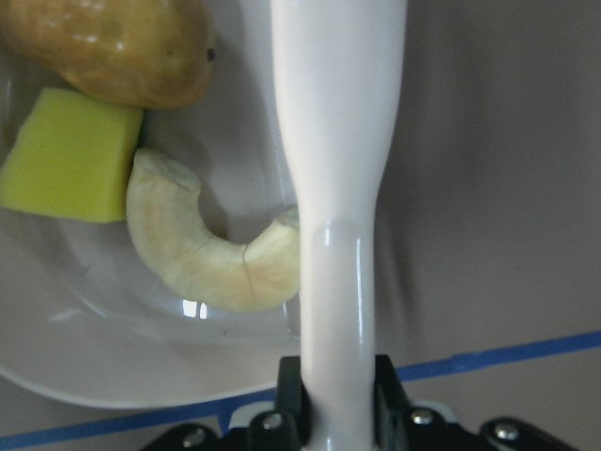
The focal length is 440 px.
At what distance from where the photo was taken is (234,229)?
229mm

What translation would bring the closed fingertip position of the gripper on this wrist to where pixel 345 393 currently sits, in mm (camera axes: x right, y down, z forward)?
(0, -9, -33)

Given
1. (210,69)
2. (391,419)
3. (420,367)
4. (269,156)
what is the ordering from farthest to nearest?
(420,367) → (269,156) → (210,69) → (391,419)

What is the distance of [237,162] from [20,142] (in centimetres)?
9.8

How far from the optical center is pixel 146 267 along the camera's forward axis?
23.6 cm

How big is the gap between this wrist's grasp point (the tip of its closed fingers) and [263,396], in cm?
10.2

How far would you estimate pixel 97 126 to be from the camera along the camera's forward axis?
0.197 metres

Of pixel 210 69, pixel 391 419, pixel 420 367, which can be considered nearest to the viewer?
pixel 391 419

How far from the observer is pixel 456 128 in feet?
0.703

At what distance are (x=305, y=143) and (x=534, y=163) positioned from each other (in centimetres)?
14.8

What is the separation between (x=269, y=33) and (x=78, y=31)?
82 millimetres

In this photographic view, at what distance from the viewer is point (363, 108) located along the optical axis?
4.80 inches

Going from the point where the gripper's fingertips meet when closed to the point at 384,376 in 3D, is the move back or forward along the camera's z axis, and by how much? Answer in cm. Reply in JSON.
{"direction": "back", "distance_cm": 2.0}

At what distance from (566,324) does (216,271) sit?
0.626 feet

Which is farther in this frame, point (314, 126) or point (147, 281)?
point (147, 281)

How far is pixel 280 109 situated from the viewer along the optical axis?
0.130 metres

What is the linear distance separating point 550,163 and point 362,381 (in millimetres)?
159

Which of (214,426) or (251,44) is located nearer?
(251,44)

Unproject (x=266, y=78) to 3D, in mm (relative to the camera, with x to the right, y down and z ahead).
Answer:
(-17, -72, 212)

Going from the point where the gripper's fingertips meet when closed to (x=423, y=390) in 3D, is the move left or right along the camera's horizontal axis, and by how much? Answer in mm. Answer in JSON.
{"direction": "right", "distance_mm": 58}

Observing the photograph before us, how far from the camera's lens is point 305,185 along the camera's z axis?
128 mm

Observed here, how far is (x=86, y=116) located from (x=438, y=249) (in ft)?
0.600

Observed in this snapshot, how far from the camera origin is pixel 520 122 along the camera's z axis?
0.213 m

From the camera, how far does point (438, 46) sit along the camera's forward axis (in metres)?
0.206

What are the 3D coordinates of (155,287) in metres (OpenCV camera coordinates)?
(-0.080, 0.033, 0.239)

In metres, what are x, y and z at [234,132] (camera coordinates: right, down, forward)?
(-0.034, -0.047, 0.218)

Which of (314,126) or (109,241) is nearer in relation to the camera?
(314,126)
